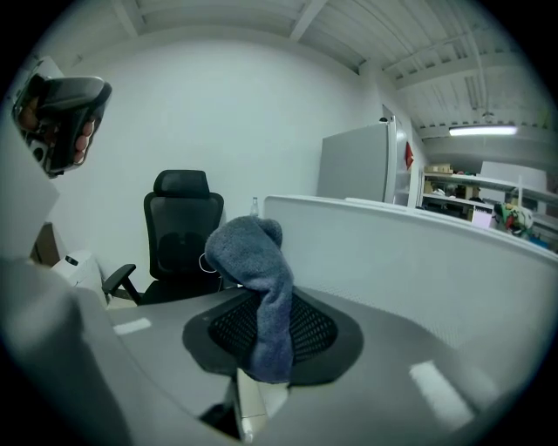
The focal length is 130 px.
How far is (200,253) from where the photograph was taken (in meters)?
0.774

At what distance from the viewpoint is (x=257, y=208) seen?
983 millimetres

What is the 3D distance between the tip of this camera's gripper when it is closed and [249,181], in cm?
91.2

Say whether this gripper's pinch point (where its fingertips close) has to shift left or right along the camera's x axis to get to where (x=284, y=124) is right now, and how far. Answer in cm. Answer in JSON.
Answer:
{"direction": "right", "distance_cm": 5.9}

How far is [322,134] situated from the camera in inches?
40.01

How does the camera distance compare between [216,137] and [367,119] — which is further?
[367,119]

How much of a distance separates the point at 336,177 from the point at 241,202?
2.300 feet

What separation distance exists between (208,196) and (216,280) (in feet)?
1.818

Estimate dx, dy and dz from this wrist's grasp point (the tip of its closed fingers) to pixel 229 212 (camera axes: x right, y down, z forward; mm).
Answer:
(-346, -127, 822)

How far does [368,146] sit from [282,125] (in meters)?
0.650

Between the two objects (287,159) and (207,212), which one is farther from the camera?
(287,159)

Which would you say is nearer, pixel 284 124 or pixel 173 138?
pixel 173 138

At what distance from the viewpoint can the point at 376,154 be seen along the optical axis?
580 millimetres

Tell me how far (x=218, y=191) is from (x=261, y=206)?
0.333m

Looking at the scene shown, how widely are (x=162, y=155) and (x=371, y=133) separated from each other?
1342mm

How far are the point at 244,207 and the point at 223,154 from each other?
0.411 m

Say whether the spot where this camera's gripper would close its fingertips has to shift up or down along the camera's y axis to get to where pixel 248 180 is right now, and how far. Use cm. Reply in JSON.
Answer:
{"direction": "up", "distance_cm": 35.5}

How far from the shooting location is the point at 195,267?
76.8 centimetres

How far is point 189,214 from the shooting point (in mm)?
744

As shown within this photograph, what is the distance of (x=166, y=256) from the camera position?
68.2 cm

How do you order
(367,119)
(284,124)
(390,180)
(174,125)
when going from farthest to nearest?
(367,119)
(284,124)
(174,125)
(390,180)

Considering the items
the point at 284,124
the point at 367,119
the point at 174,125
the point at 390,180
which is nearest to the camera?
the point at 390,180

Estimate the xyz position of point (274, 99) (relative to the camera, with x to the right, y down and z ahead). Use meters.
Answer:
(-0.031, -0.975, 0.824)

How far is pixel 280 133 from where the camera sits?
91.0 centimetres

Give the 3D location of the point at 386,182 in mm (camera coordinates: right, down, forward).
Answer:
(561, -206, 554)

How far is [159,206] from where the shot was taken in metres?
0.654

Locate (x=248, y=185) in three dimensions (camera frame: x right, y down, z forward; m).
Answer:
(-0.213, -0.271, 0.930)
